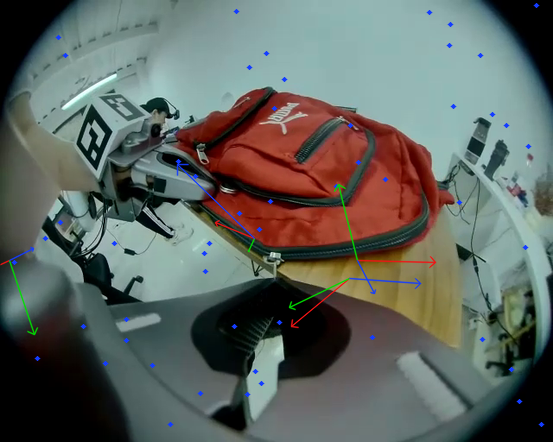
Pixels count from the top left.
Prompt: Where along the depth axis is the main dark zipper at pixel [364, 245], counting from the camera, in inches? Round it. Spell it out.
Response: four inches

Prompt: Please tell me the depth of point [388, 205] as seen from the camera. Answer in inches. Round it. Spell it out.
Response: five inches

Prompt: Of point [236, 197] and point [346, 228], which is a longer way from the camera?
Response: point [236, 197]

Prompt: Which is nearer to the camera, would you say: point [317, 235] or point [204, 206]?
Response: point [317, 235]

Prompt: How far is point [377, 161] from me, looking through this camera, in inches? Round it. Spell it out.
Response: seven inches

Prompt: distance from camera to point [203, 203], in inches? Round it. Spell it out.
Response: six inches

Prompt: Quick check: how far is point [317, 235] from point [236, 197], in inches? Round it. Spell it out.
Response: five inches

